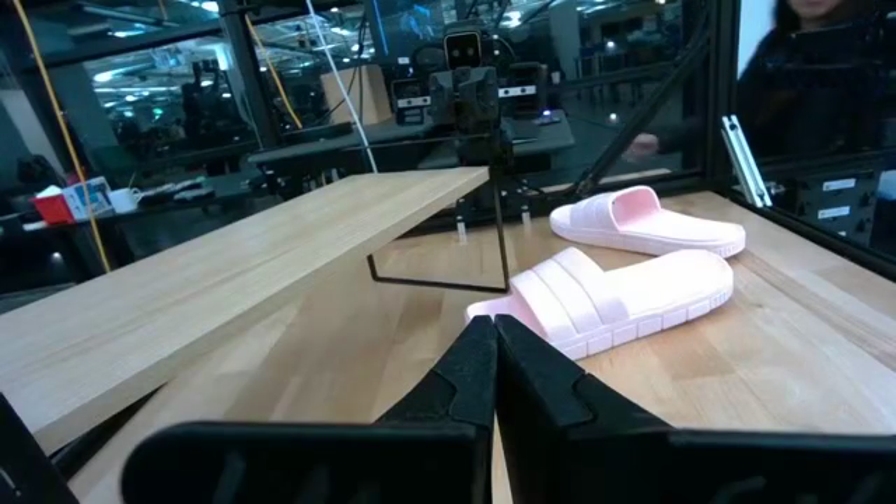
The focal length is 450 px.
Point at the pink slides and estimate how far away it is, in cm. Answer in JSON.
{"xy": [625, 291], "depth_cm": 39.7}
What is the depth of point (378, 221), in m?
0.35
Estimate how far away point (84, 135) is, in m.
3.27
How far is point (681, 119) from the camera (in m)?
0.73
